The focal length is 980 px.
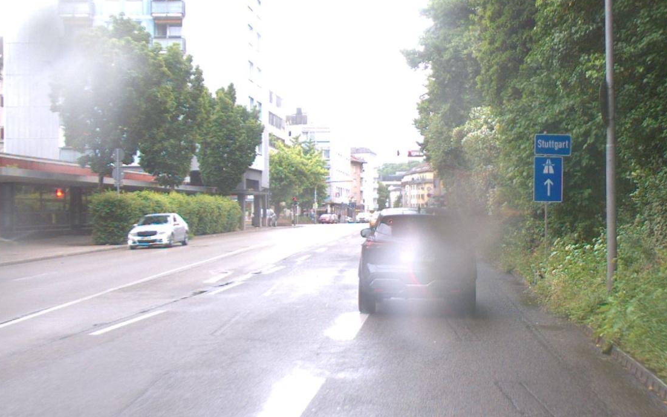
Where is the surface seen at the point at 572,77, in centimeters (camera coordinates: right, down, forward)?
(392, -205, 1577)

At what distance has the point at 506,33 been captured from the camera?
24182mm

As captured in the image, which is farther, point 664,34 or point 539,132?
point 539,132

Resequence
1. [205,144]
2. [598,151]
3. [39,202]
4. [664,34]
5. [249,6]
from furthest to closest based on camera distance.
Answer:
[249,6]
[205,144]
[39,202]
[598,151]
[664,34]

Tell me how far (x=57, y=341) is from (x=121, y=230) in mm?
33533

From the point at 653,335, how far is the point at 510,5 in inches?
628

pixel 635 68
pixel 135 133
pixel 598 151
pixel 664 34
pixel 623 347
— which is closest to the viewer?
pixel 623 347

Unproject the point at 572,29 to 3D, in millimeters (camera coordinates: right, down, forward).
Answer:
(3506, -2502, 14110)

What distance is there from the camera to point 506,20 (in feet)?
78.8

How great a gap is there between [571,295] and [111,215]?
32462 millimetres

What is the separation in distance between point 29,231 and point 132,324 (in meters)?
36.5

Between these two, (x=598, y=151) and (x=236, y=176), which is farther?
(x=236, y=176)

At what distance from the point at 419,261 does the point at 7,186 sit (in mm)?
34987

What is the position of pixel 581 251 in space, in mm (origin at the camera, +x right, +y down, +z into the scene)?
(4490, 746, 17439)

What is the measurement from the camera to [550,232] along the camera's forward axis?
2171 cm

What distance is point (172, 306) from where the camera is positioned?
15712 mm

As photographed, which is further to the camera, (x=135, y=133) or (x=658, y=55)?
(x=135, y=133)

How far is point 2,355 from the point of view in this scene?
1048 cm

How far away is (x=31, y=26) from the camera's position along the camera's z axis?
3118 inches

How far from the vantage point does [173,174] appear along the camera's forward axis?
196ft

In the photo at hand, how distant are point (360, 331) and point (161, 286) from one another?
7.20 m

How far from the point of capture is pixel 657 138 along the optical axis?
43.0ft

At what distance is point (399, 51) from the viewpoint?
40.3 metres
